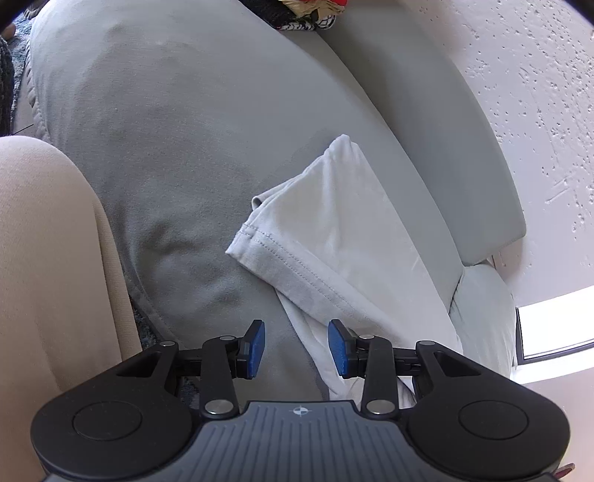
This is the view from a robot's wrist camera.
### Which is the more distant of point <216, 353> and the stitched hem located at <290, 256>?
The stitched hem located at <290, 256>.

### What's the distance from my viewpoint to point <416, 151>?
About 59.5 centimetres.

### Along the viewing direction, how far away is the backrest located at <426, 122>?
About 56.3 centimetres.

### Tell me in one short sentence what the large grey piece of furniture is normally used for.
It is normally used for sitting or lounging on.

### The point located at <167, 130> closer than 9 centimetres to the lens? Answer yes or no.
No.

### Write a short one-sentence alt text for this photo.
A black gripper with blue fingertips reaches toward a white cloth lying on a grey sofa.

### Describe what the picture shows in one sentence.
A folded white piece of fabric lies on a grey sofa beside a textured white wall, with a black gripper with blue-tipped fingers in the foreground and beige fabric at the left edge.

